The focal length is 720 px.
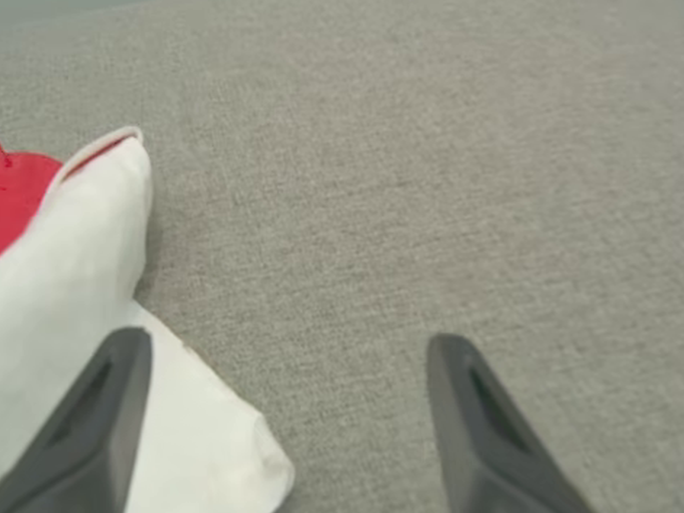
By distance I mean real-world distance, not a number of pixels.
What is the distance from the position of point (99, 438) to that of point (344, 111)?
19.0 centimetres

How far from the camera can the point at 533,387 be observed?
0.536ft

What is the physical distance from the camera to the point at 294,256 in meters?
0.20

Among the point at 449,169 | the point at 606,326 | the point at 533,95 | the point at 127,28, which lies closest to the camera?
the point at 606,326

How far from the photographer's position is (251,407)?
6.07 inches

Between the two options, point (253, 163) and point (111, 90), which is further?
point (111, 90)

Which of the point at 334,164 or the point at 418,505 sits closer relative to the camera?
the point at 418,505

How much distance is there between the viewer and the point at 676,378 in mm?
165

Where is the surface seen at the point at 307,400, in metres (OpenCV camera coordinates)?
(-0.008, 0.033, 0.160)

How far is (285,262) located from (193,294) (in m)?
0.03

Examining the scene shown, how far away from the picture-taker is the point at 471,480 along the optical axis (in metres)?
0.09

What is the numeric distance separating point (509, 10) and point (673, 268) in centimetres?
17.3

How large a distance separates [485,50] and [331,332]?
0.534 ft

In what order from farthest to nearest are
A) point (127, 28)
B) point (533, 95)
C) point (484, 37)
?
point (127, 28)
point (484, 37)
point (533, 95)

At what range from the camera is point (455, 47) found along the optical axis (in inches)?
11.53

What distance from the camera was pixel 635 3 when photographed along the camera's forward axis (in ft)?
1.10

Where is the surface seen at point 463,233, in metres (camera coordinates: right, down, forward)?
(0.034, -0.006, 0.203)

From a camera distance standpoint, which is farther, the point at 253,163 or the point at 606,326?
the point at 253,163

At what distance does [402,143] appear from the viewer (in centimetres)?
23.7

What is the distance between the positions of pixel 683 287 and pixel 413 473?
9.1cm

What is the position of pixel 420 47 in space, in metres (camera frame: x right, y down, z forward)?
(0.031, -0.083, 0.294)

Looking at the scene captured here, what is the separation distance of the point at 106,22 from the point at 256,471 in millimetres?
274

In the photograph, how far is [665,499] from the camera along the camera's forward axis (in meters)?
0.14
